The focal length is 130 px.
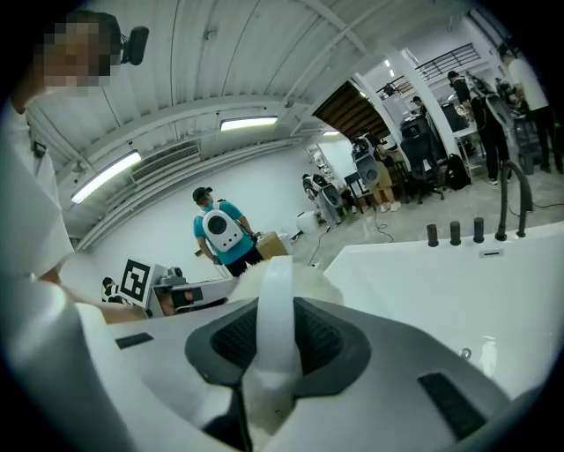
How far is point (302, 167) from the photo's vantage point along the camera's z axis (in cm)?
365.8

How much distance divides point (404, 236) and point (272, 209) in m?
2.558

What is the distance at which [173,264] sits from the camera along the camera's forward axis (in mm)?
2038

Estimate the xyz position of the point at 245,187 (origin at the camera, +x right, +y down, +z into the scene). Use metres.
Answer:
(-0.873, -0.971, 2.833)

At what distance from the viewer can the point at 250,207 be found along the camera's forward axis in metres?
2.851

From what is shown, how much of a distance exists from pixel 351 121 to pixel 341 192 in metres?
2.014

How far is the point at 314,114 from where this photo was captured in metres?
2.619

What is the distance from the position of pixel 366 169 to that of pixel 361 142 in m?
0.427

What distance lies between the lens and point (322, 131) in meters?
3.518

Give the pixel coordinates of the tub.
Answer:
[441, 282]

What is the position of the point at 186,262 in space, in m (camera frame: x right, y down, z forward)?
(-1.852, 0.592, 2.159)

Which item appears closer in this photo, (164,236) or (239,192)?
(164,236)

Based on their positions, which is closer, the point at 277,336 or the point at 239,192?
the point at 277,336

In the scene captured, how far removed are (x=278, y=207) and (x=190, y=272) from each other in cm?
232.3

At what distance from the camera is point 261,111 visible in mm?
2020

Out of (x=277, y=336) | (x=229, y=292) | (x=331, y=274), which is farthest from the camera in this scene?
(x=331, y=274)

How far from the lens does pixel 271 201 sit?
310.7 centimetres

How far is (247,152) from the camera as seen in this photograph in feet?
8.537
